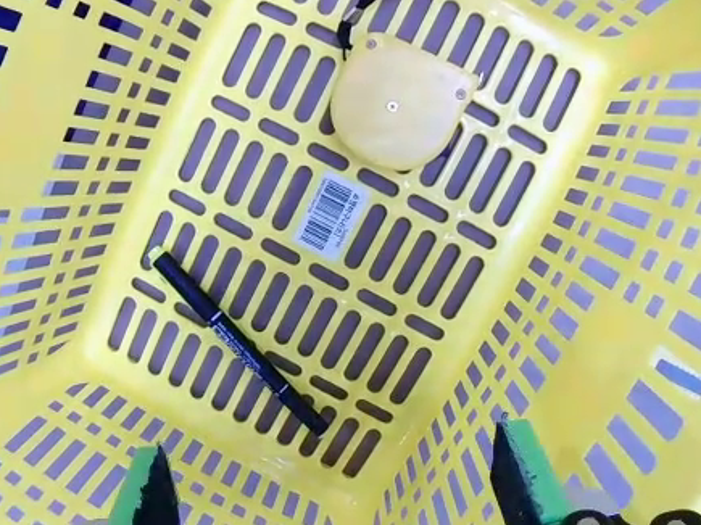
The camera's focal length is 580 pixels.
Prompt: Find the distance between the slim black pen at [239, 342] and the camera. Use cm.
Response: 29.5

Prompt: Give the depth of the round yellow tape measure at [402, 102] relative to the camera. Use cm.
Response: 25.5

Prompt: Tell me the distance from the viewpoint to point [490, 522]. Use cm.
Response: 19.4

Prompt: Check which of point [609, 86] and point [294, 483] is farther from the camera.
Response: point [294, 483]

Prompt: Between point [82, 458] and point [400, 474], what's closest to the camera?
Response: point [82, 458]

